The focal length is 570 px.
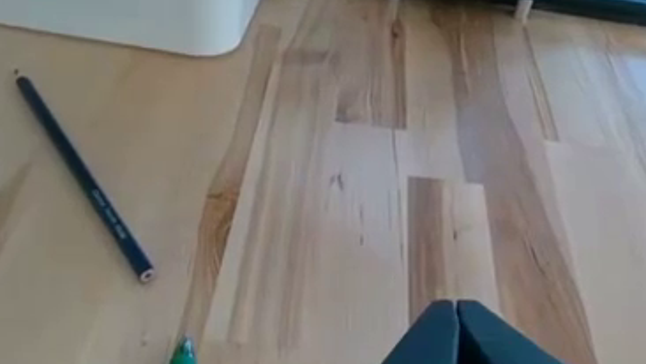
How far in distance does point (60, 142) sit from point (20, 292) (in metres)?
0.091

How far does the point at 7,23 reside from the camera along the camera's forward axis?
0.391 metres

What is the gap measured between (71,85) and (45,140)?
4.8 cm

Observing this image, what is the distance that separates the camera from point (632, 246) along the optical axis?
0.963ft

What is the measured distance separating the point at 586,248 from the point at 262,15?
0.913ft

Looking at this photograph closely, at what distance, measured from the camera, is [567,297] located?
26.7cm

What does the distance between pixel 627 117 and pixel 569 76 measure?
0.174 ft

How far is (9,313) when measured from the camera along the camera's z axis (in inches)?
9.83

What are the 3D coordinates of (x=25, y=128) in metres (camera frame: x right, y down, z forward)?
(-0.155, -0.027, 0.330)

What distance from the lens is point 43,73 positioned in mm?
365

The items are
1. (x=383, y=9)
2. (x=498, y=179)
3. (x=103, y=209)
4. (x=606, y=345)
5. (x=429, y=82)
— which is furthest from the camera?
(x=383, y=9)

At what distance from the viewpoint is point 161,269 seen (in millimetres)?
269

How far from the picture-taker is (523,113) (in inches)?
14.62

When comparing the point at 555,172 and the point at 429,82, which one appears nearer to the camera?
the point at 555,172

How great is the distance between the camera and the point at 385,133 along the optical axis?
34.8 centimetres

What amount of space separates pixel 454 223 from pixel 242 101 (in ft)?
0.487

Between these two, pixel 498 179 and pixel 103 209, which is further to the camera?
pixel 498 179

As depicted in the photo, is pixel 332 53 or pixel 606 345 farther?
pixel 332 53

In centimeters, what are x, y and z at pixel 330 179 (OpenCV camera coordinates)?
(0.6, -0.1, 31.7)

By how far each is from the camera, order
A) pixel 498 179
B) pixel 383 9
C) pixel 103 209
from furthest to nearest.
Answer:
pixel 383 9 → pixel 498 179 → pixel 103 209

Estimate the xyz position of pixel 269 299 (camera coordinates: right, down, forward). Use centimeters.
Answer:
(-2.3, 5.3, 26.0)

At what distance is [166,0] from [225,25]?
0.119 feet

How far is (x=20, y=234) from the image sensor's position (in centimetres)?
27.9
